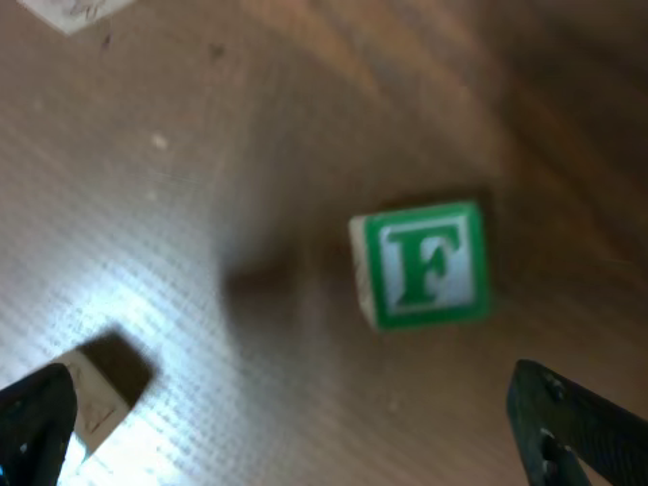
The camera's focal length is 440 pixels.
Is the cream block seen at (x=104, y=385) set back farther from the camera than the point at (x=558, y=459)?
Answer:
yes
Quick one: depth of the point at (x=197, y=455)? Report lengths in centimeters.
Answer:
14.5 cm
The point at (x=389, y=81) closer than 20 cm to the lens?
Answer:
yes
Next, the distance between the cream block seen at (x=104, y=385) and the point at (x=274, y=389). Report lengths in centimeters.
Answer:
5.8 cm
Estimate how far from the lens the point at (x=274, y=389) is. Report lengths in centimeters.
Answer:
14.6 cm
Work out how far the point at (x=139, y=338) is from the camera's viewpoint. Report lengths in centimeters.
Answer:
14.3 cm
